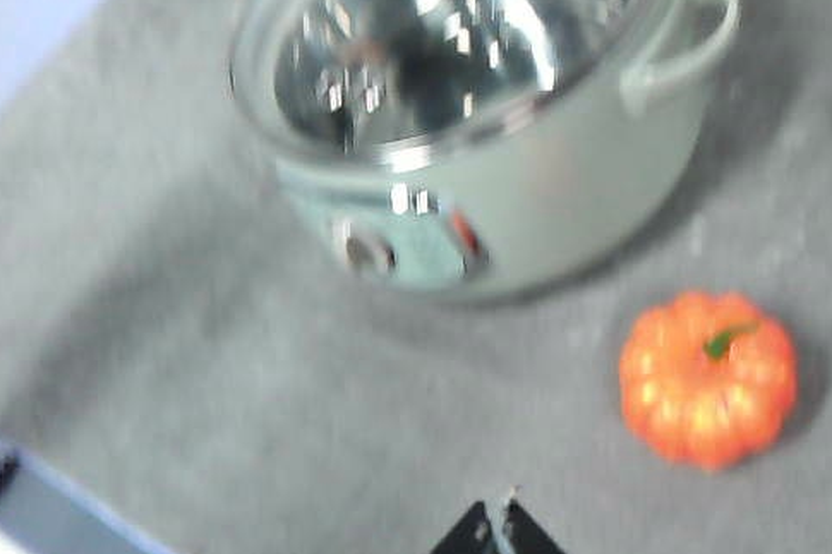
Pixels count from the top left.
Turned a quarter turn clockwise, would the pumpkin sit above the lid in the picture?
no

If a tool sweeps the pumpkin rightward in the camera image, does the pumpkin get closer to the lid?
no

